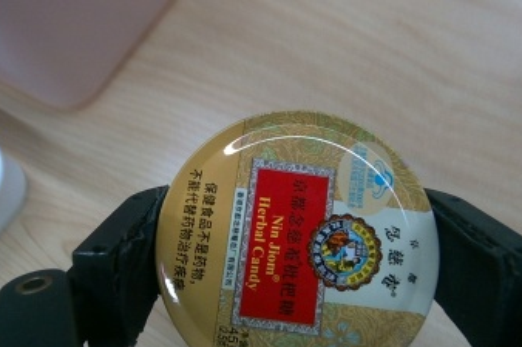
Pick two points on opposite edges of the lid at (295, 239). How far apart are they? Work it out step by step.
Real size ≈ 6.4 cm
Edges: (158, 239), (436, 239)
Size in the image = 436 − 158 = 278 px
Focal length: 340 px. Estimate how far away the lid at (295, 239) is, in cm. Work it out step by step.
Distance from the camera = focal length × real size ÷ size in the image = 340 × 6.4 ÷ 278 = 7.8 cm
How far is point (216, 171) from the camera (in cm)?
7.9
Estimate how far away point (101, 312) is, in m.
0.07
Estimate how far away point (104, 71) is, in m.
0.20
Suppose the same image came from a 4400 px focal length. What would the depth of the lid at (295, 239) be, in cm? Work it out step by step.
Distance from the camera = focal length × real size ÷ size in the image = 4400 × 6.4 ÷ 278 = 101.3 cm
